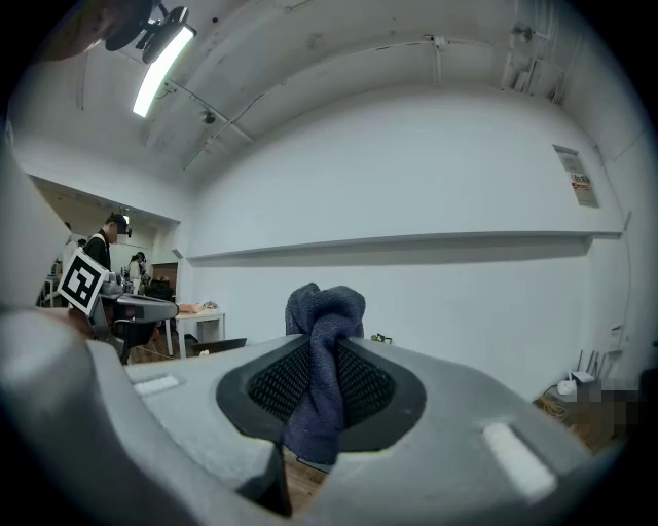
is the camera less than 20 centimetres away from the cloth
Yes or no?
yes
